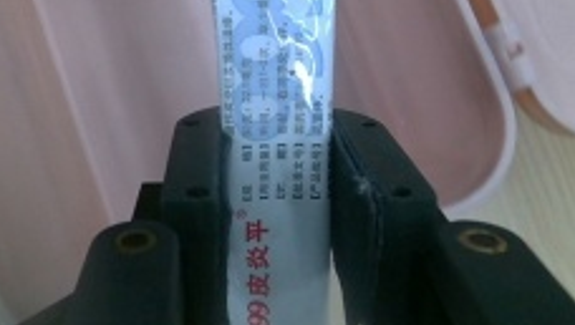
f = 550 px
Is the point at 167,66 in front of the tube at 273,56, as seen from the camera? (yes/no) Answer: no
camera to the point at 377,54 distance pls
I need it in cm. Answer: approximately 28.5cm
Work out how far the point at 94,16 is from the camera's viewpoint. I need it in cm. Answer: approximately 27.6cm
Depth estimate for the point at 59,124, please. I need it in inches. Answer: approximately 10.5in
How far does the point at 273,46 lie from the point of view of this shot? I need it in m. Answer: approximately 0.090m
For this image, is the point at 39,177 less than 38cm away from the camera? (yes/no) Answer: yes
